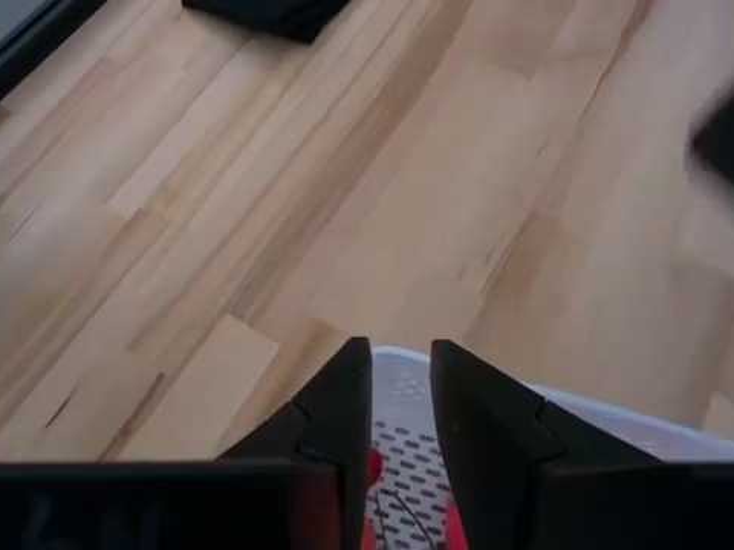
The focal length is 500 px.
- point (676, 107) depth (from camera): 37.0 cm
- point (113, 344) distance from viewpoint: 29.7 cm
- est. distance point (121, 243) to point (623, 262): 32.8 cm
